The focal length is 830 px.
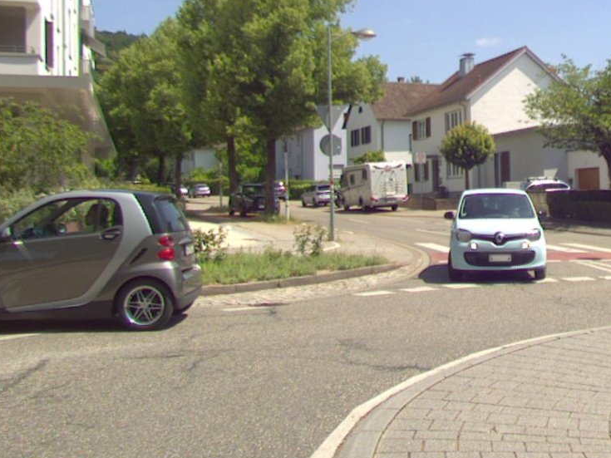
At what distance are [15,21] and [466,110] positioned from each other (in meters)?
29.0

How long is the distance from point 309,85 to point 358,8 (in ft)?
20.3

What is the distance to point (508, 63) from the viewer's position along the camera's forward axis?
52301mm

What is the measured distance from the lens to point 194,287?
9467 millimetres

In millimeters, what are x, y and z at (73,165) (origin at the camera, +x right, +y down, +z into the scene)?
(-5616, -1583, 22242)

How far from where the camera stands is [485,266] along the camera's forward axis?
536 inches

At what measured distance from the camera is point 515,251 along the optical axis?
13469 millimetres

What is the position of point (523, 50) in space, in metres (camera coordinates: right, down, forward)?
(14.24, -11.41, 52.63)

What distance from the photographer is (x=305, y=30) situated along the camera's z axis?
33.6 meters

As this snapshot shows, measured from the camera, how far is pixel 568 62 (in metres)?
31.9

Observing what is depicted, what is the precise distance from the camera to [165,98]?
65.0m

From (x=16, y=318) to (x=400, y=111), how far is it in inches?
2503

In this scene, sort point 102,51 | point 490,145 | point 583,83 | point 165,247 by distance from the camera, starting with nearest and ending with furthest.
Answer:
point 165,247, point 583,83, point 490,145, point 102,51

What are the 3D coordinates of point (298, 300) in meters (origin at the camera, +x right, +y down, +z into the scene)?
(-0.05, 1.04, 12.94)

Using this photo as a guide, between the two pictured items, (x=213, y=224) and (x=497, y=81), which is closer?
(x=213, y=224)

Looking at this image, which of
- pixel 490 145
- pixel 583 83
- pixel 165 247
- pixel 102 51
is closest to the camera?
pixel 165 247

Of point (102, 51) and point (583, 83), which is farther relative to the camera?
point (102, 51)

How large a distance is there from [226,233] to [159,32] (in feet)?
205

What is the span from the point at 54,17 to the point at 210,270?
90.0 feet

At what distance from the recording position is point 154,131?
225ft

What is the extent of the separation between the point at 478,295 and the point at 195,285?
4.50 meters

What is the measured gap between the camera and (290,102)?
110 ft
